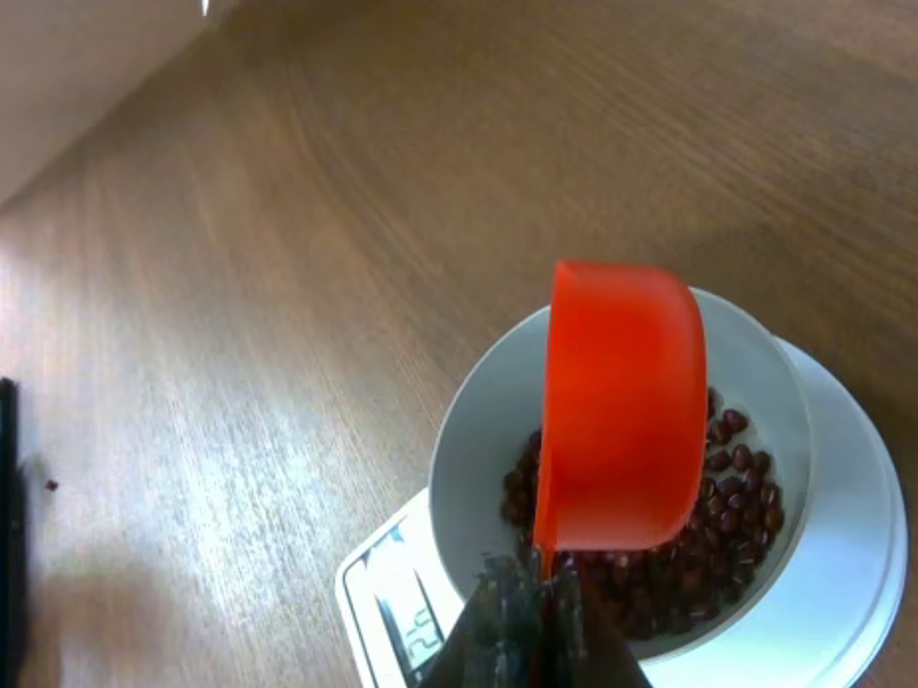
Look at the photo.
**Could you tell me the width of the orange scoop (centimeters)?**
Approximately 2.6cm.

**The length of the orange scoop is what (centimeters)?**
Approximately 4.8cm.

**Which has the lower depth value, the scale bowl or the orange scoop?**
The orange scoop.

